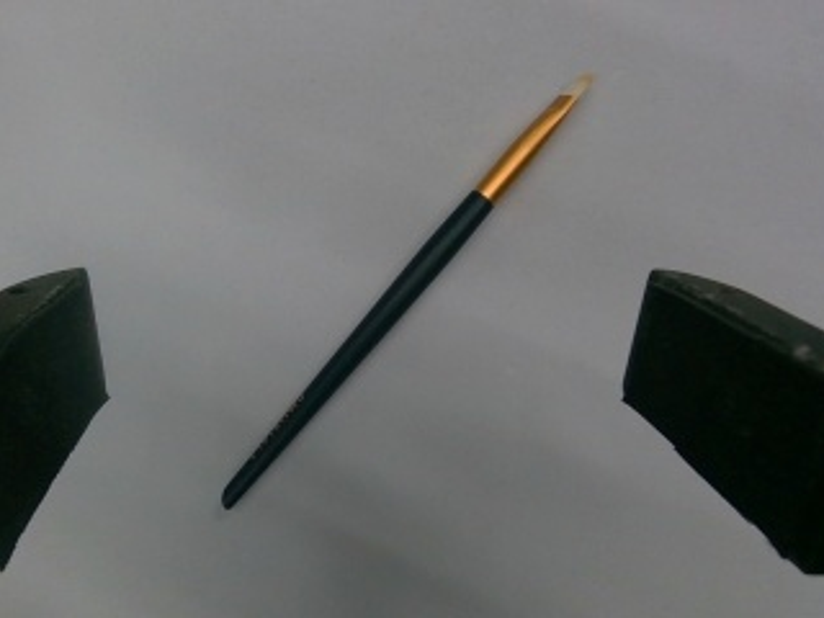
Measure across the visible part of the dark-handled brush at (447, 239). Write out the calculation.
Physical size ≈ 15.1 cm
Edge pixels: (222, 506), (585, 77)
Apparent size = √((585 - 222)² + (506 - 77)²) = 562 px
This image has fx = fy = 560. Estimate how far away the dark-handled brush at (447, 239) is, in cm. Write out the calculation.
Depth = focal length · physical size / apparent size = 560 · 15.1 / 562 = 15.0 cm
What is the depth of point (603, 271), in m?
0.15
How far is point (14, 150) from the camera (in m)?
0.16
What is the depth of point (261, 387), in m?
0.15
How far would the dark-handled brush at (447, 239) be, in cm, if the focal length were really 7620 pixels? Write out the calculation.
Depth = focal length · physical size / apparent size = 7620 · 15.1 / 562 = 204.7 cm
